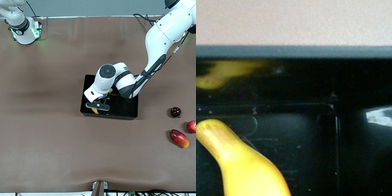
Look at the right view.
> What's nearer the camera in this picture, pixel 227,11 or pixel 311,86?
pixel 311,86
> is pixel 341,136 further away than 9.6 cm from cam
yes
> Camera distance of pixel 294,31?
19.2 cm
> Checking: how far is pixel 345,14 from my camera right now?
20.3 cm
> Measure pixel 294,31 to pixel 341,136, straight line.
7.6 cm
